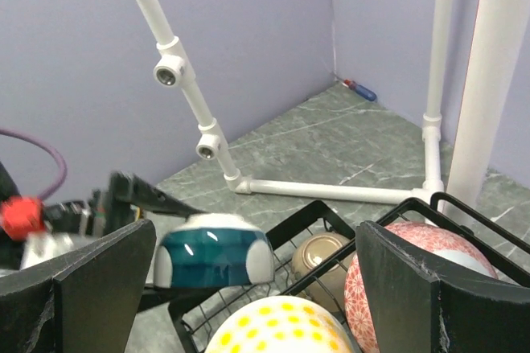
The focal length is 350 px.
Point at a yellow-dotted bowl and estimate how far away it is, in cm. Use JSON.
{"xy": [282, 338], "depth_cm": 21.5}
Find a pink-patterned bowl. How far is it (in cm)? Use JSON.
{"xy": [436, 240], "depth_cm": 24.0}
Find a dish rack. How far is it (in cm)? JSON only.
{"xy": [199, 312], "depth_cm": 55.8}
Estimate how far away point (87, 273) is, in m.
0.095
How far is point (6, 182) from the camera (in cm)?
24.4
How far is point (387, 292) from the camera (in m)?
0.110
